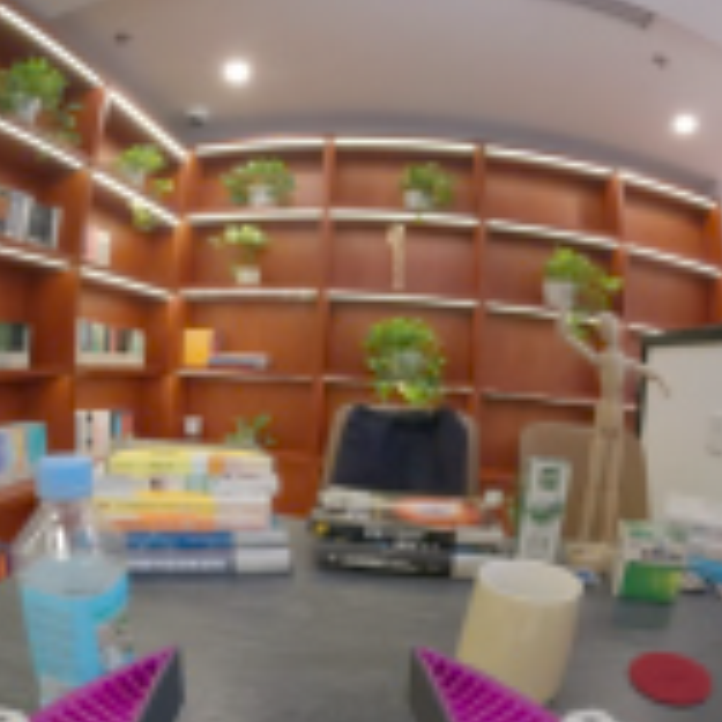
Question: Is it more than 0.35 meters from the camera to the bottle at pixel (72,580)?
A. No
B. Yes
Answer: A

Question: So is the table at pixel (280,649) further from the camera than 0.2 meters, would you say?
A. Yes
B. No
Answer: A

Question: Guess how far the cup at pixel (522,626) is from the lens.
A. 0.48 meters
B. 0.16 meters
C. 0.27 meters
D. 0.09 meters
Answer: C

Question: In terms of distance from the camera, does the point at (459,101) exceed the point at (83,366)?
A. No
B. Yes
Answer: B

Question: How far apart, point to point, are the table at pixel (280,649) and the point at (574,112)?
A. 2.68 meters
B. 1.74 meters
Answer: A

